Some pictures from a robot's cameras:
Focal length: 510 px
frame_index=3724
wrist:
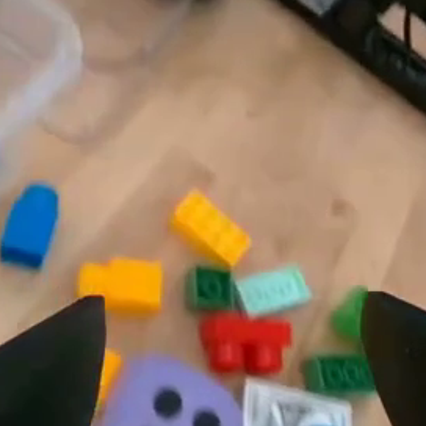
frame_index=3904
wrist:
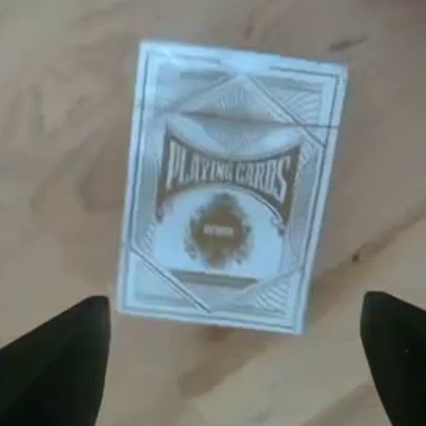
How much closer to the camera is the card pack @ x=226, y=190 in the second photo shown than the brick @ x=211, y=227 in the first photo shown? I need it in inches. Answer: 9.9
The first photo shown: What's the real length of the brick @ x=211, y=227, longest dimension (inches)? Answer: 2.6
